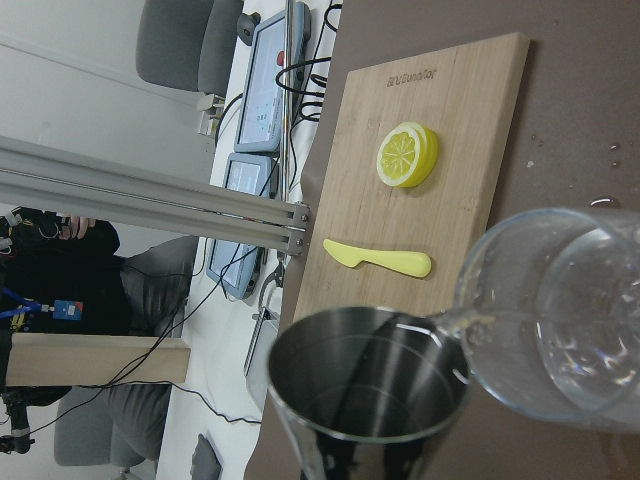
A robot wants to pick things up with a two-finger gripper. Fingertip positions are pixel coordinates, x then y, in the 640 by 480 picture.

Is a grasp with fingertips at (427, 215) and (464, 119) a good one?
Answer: No

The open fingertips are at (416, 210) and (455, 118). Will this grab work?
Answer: No

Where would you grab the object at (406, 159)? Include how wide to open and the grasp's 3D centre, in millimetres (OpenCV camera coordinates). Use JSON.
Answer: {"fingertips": [[395, 198], [427, 115]], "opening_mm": 83, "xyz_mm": [87, -82, 448]}

